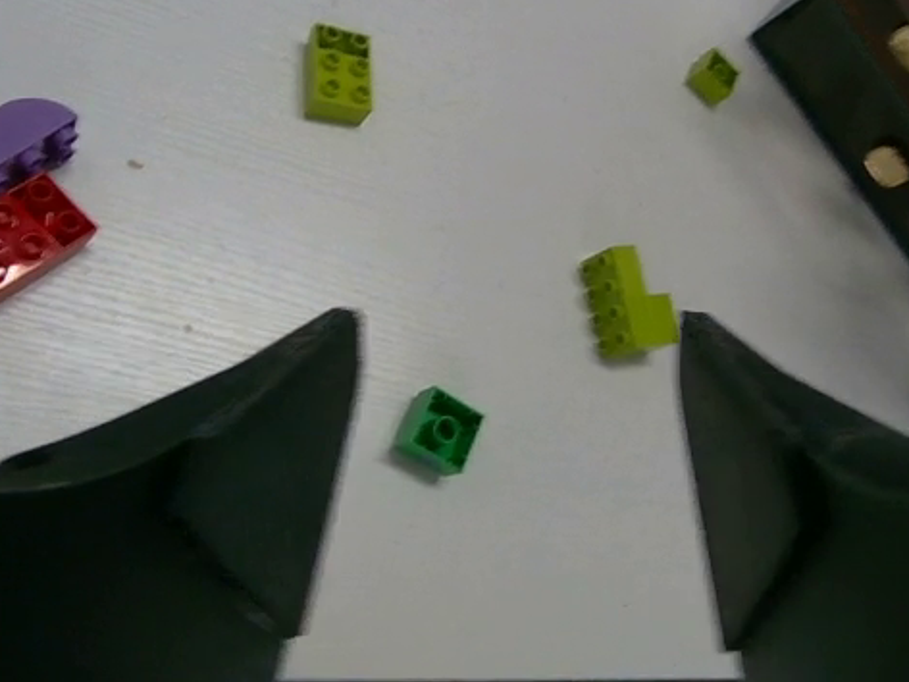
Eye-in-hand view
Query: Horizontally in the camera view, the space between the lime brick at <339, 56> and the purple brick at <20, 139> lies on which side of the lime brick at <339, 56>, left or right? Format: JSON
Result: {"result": "left"}
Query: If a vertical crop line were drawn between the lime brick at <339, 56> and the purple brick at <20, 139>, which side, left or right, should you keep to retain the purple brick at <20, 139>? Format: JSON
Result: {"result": "left"}
